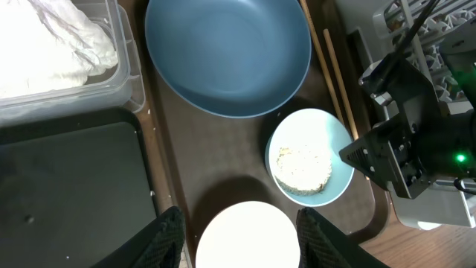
(1) Are my fingertips within 580 mm of the white tissue at pixel 56,48?
Solution: Yes
(2) My fingers vs the light blue bowl at pixel 311,126: how far apart, left to right? Use millimeters.
Solution: Right: 96 mm
(3) Compute the distance along the gripper's forward axis from the finger tips to the light blue bowl at pixel 311,126. Use millimeters.
Solution: Around 226 mm
